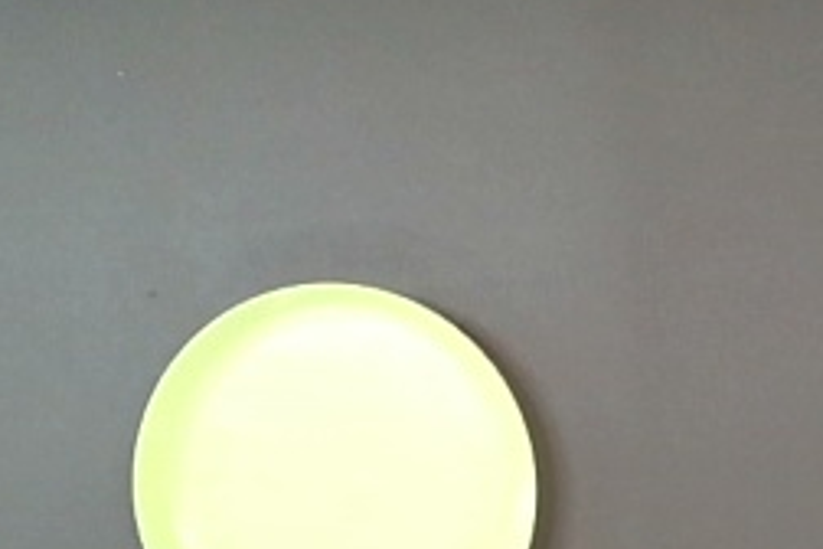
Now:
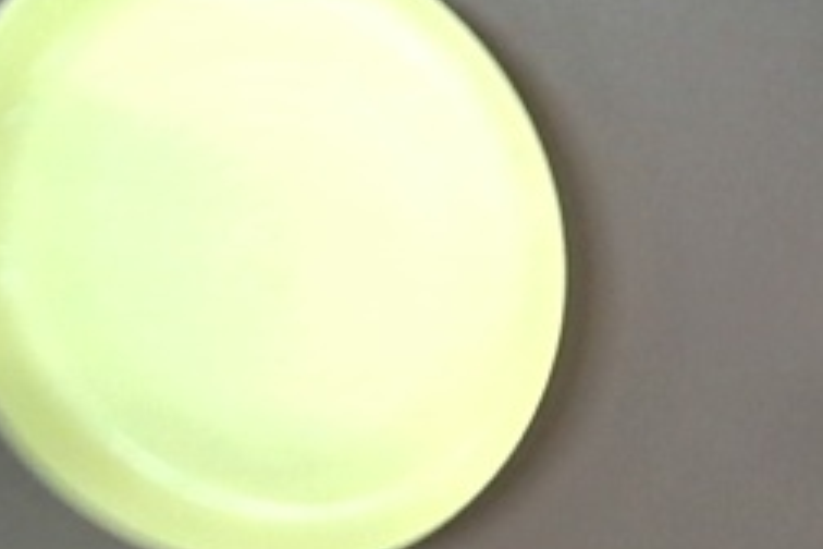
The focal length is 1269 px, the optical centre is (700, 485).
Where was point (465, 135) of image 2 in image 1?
[444, 372]
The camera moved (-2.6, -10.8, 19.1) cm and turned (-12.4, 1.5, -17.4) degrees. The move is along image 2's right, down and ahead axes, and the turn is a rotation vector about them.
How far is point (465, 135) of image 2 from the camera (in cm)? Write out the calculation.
Same point in image 1: (444, 372)
Lens distortion: small
With the camera's turn undone = (444, 372) rotated by (12.4, -1.5, 17.4) degrees = (487, 6)
Parallax in y = 6 - 135 = -129 px
Pixels from centre = 6 - 485 = -479 px
Depth = (focal length * move down - pixels from centre * move ahead) / parallax = (1269 * (-10.8) - (-479) * 19.1) / (-129) = (-13705.2 - (-9148.9)) / (-129) = -4556.3 / (-129) = 35.3 cm
